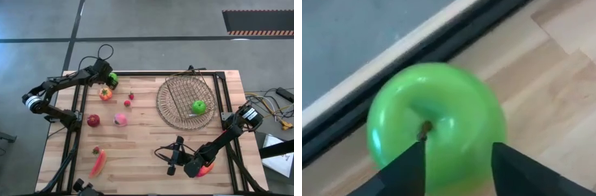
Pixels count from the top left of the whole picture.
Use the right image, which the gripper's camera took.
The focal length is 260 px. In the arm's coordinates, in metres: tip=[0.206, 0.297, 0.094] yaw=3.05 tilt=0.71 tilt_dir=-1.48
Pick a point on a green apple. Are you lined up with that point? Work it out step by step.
Green apple: at (437, 124)
Where the gripper would land if lowered straight down: (462, 161)
Offset right in the picture: about -0.013 m
Offset up in the picture: about 0.019 m
Picture right, in the arm's axes = (cos(yaw), sin(yaw)) = (cos(3.05), sin(3.05)) = (-0.996, 0.091)
Picture up, in the arm's axes = (-sin(yaw), cos(yaw)) = (-0.091, -0.996)
Move = offset right * picture right + offset up * picture up = -0.013 * (-0.996, 0.091) + 0.019 * (-0.091, -0.996) = (0.011, -0.020) m
Goal = tip + move = (0.206, 0.297) + (0.011, -0.020) = (0.217, 0.277) m
Distance to move = sqrt(0.011^2 + (-0.020)^2) = 0.023 m
Lined up (within 0.02 m)? 0.023 >= 0.02, so no
